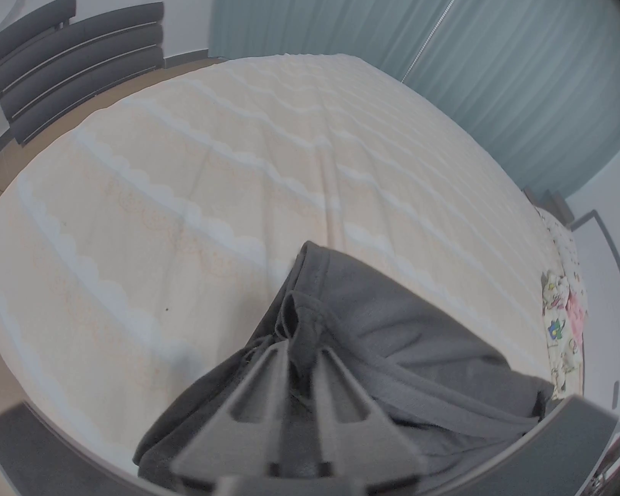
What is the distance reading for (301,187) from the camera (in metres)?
0.172

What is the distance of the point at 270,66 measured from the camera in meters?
0.302

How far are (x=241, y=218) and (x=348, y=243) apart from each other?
8.4 centimetres

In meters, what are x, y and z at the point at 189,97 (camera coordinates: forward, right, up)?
(0.180, -0.145, 0.184)

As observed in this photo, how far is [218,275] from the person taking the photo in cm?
11.3

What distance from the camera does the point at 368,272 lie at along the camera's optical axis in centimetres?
14.3

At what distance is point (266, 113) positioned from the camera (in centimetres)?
21.5

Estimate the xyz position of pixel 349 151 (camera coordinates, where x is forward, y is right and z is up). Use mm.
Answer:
(225, 49, 117)

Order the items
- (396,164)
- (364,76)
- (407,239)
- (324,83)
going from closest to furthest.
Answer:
(407,239) → (396,164) → (324,83) → (364,76)

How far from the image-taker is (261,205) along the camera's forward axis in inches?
5.83

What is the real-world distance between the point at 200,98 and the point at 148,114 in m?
0.069

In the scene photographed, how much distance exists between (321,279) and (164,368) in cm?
10.6

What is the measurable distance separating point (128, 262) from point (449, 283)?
276 millimetres

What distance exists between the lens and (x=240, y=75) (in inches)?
9.50

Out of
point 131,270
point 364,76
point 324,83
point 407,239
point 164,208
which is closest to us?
point 131,270

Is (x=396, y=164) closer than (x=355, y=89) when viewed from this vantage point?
Yes

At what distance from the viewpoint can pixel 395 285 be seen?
0.486 ft

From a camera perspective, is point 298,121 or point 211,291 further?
point 298,121

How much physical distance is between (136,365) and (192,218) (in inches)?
3.85

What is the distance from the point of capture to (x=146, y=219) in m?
0.110

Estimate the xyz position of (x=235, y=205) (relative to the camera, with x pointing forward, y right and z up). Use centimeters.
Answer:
(14.1, -5.6, 3.2)

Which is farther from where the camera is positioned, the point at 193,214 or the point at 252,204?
the point at 252,204

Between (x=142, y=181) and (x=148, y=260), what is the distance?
7.1cm
